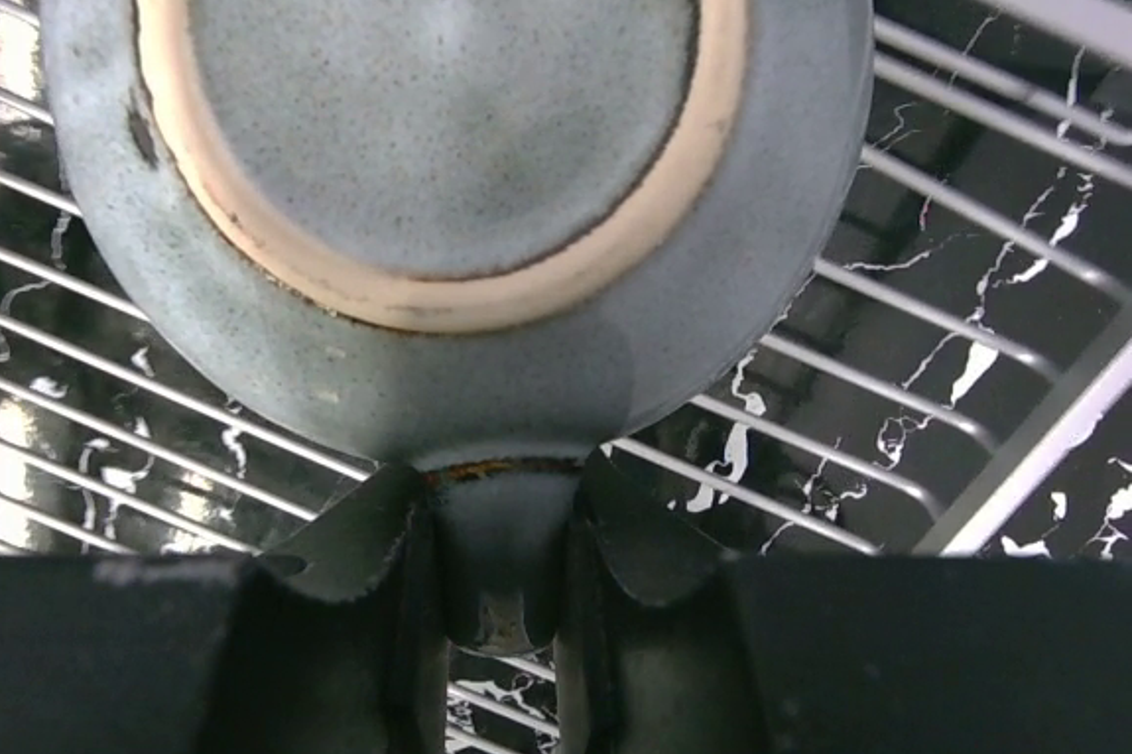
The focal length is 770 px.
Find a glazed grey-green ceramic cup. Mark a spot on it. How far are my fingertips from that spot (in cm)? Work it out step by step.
Where the fingertips would meet: at (500, 416), depth ≈ 14.9 cm
Glazed grey-green ceramic cup: at (459, 134), depth ≈ 7.8 cm
Ahead = object depth − fingertip depth = 7.8 − 14.9 = -7.1 cm
Right of the fingertips ≈ -0.3 cm
Down from the fingertips ≈ -3.8 cm
Total distance = √(ahead² + right² + down²) = √((-7.1)² + (-0.3)² + (-3.8)²) = 8.1 cm
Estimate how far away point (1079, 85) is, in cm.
20.7
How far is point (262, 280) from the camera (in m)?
0.084
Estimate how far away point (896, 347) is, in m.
0.245
